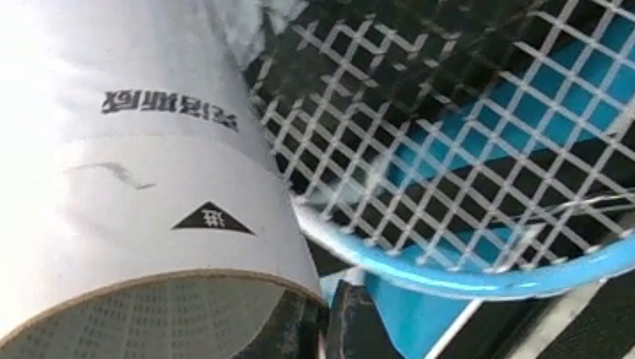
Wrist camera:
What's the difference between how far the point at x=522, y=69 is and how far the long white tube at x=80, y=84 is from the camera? 66 millimeters.
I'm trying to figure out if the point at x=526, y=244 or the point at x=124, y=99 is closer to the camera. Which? the point at x=124, y=99
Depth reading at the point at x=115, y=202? Roughly 127 millimeters from the viewpoint.
